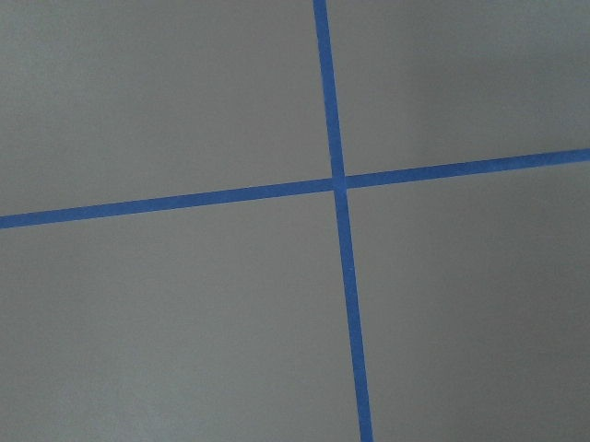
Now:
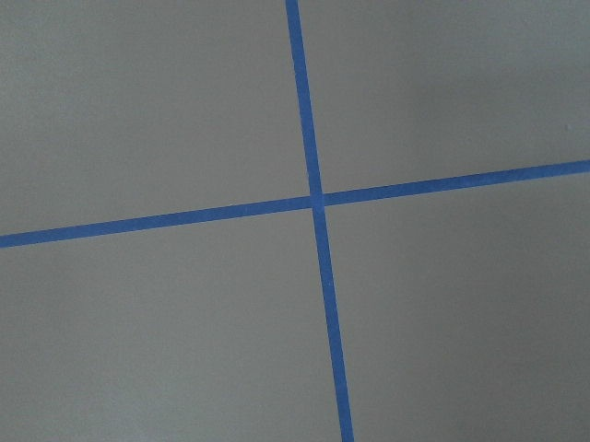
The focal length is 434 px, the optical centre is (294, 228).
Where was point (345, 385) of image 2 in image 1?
[364, 372]
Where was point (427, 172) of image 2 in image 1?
[453, 155]
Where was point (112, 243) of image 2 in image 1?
[130, 223]
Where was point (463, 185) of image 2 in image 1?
[490, 169]
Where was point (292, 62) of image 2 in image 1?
[316, 40]
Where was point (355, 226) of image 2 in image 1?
[377, 210]
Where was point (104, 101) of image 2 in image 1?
[124, 79]
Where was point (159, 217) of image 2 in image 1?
[177, 198]
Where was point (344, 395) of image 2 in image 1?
[363, 383]
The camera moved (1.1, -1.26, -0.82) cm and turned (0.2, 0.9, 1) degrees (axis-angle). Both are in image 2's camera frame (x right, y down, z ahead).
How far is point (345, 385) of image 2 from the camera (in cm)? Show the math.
Match in image 1: (364, 372)
Lens distortion: small
Without the rotation = (364, 372) rotated by (-0.2, -0.9, -1) degrees = (360, 372)
Parallax in x = 360 - 345 = 15 px
Pixels from centre = 360 - 294 = 66 px
Depth = (focal length * move right - pixels from centre * move ahead) / parallax = (434 * 1.1 - 66 * (-0.82)) / 15 = (477.4 - (-54.12)) / 15 = 531.52 / 15 = 35.4 cm
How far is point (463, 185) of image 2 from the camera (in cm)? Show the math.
Match in image 1: (490, 169)
Lens distortion: small
Without the rotation = (490, 169) rotated by (-0.2, -0.9, -1) degrees = (481, 168)
Parallax in x = 481 - 463 = 18 px
Pixels from centre = 481 - 294 = 187 px
Depth = (focal length * move right - pixels from centre * move ahead) / parallax = (434 * 1.1 - 187 * (-0.82)) / 18 = (477.4 - (-153.34)) / 18 = 630.74 / 18 = 35.0 cm
